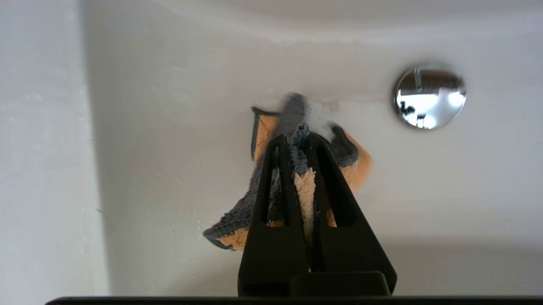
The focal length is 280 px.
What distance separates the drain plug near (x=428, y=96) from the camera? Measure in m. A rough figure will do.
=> Approximately 0.28 m.
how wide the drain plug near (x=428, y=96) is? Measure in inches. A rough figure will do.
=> Approximately 3 in.
